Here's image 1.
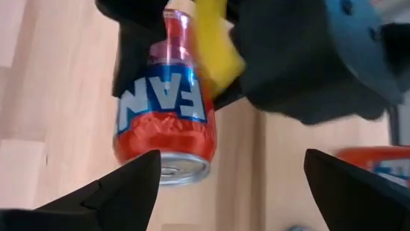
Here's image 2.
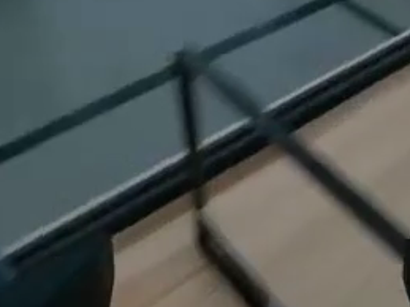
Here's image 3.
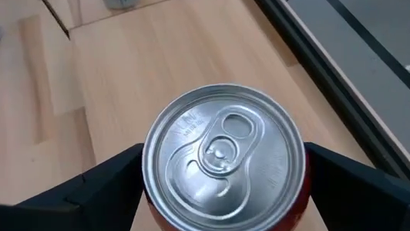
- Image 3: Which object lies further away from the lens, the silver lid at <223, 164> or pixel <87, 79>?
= pixel <87, 79>
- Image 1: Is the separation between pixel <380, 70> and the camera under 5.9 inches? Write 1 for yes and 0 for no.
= 1
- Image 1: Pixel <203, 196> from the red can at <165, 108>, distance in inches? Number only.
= 8.0
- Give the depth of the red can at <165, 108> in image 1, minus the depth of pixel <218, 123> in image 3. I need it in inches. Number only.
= 1.9
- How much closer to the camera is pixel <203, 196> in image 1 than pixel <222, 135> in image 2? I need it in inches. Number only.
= 5.4
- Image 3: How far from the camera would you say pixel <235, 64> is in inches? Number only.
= 9.9
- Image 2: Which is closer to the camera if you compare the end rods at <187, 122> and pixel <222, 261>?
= end rods at <187, 122>
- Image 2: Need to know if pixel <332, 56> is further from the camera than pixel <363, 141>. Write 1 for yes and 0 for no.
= 1
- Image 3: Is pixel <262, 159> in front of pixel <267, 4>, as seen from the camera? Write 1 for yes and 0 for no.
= 1
